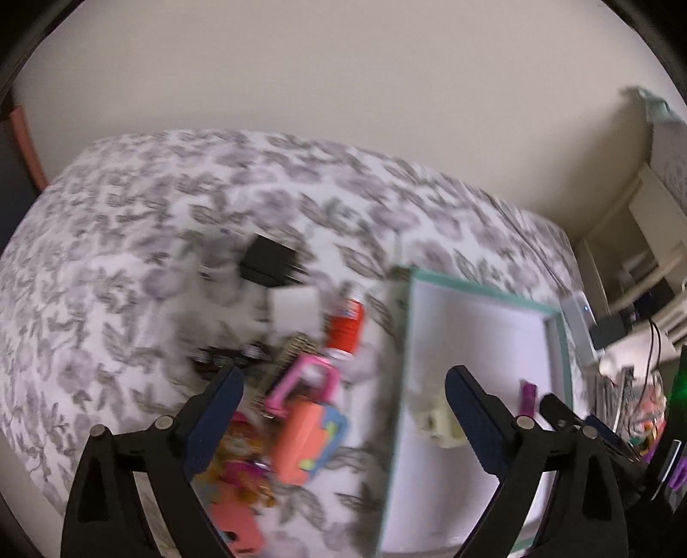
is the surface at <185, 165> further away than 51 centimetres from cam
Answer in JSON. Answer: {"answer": false}
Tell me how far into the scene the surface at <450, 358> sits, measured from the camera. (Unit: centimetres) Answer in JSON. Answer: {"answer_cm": 24.7}
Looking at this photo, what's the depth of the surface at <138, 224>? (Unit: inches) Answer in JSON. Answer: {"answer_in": 10.8}
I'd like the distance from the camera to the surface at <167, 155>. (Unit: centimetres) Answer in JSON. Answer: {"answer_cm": 35.3}
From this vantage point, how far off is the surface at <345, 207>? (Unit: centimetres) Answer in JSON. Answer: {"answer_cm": 32.7}
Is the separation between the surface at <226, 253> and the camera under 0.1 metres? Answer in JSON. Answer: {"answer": false}
